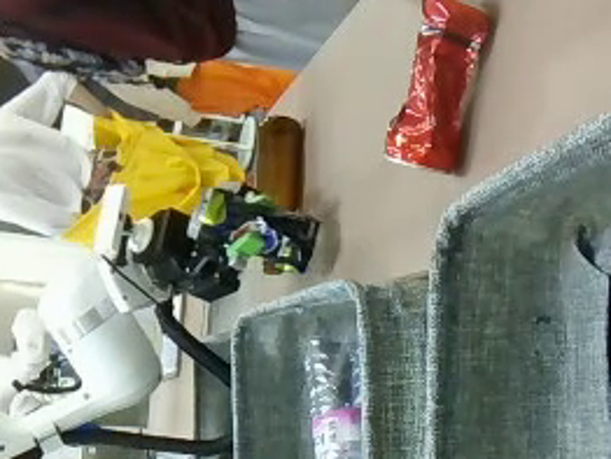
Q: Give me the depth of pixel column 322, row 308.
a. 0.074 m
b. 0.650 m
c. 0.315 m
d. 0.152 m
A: b.
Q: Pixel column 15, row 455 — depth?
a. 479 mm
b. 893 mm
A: b.
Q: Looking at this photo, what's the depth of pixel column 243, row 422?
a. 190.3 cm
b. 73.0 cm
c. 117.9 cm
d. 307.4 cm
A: b.
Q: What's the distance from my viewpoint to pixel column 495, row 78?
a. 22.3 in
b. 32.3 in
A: a.
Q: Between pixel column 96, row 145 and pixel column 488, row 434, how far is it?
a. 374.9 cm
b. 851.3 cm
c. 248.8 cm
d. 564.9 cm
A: c.
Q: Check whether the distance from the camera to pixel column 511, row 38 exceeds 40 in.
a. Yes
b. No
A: b.
